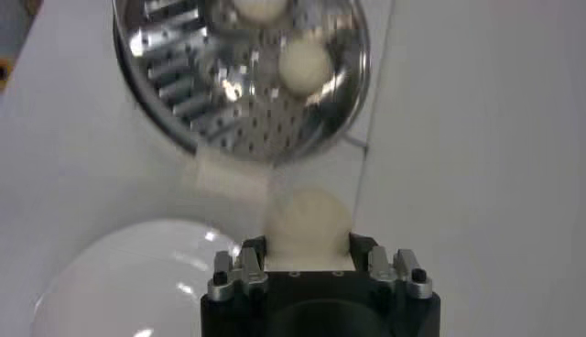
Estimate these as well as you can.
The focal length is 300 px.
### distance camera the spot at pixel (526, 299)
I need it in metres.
0.367 metres

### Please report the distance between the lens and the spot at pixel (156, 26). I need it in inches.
13.2 inches

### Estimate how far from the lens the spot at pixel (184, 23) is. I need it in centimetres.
35.1 centimetres

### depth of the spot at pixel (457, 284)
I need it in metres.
0.440 metres

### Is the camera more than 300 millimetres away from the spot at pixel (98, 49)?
yes

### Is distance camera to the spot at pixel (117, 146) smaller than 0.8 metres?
yes

